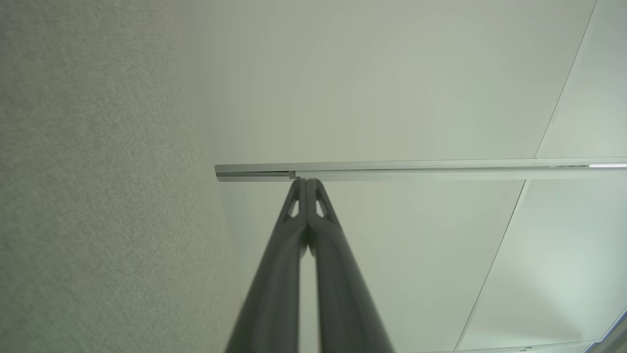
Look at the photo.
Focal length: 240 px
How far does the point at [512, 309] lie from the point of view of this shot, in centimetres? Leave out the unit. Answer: 104.1
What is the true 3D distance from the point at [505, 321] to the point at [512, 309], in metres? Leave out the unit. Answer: 0.072
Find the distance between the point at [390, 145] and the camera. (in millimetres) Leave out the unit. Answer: 740
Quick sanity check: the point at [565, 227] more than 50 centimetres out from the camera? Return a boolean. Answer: True
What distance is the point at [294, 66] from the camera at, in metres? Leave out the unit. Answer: 0.638
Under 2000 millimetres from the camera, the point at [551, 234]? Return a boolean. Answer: True
